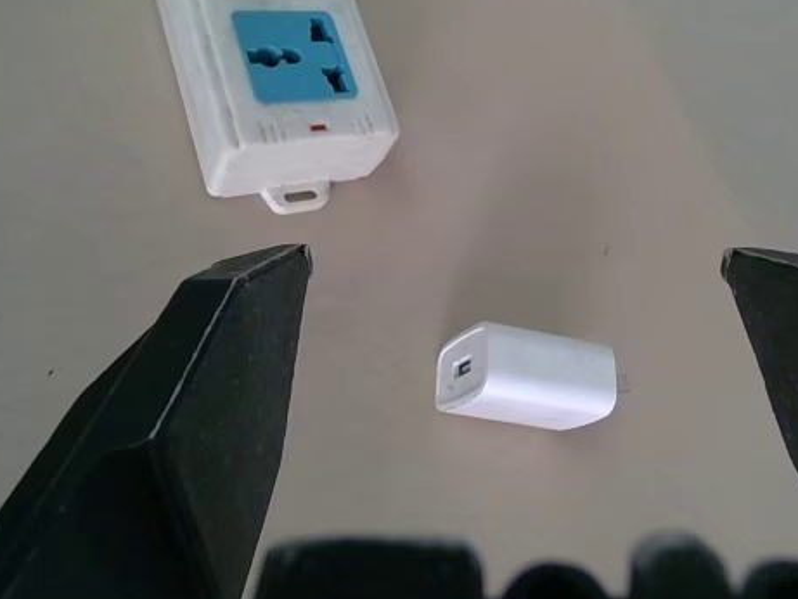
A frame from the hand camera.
Compute the real length of the white charger at (527, 378).
(A) 119 mm
(B) 59 mm
(C) 29 mm
=> (B) 59 mm
Give me the range from the camera to the white charger at (527, 378).
(A) 135 mm
(B) 207 mm
(C) 88 mm
=> (B) 207 mm
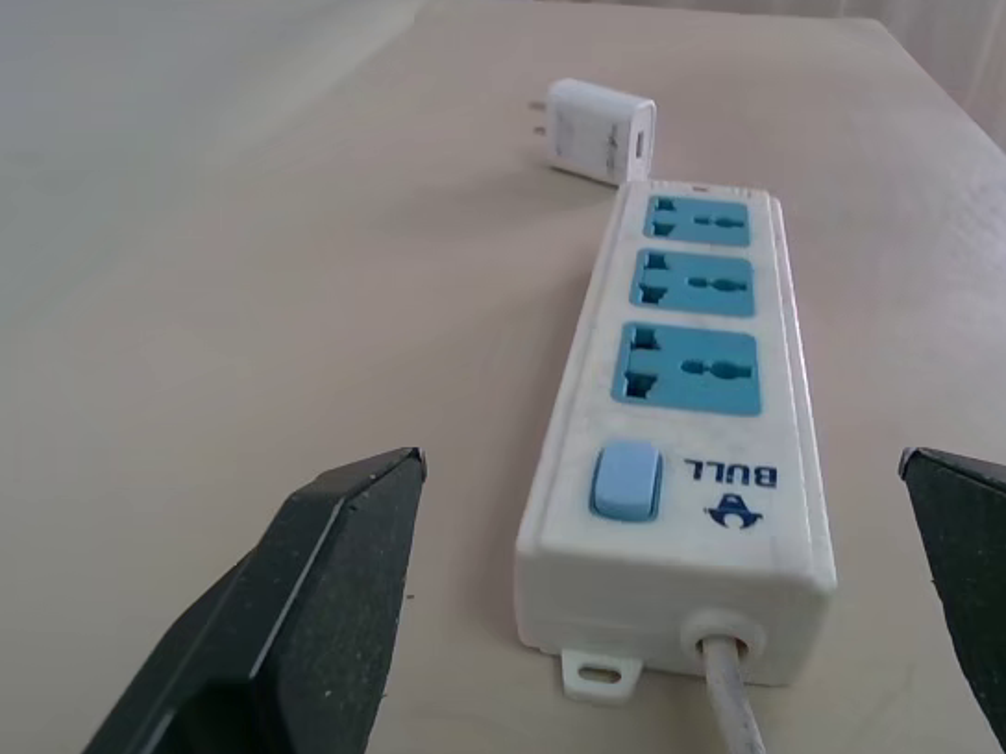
Give me the range from the camera to the power strip at (679, 453).
(A) 214 mm
(B) 145 mm
=> (B) 145 mm
